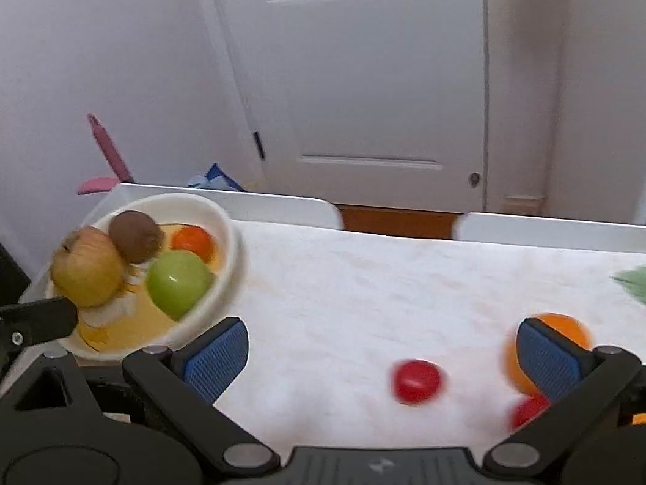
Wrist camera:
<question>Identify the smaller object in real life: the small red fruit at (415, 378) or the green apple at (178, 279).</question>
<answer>The small red fruit</answer>
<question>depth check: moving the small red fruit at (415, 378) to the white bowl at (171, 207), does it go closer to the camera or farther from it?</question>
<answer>Farther</answer>
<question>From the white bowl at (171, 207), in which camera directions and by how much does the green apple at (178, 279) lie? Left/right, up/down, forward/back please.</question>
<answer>Right: 0.059 m; down: 0.058 m; back: 0.111 m</answer>
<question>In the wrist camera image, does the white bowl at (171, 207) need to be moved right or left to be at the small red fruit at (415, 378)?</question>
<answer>Right</answer>
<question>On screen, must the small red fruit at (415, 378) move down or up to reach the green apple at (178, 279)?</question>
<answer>Up</answer>
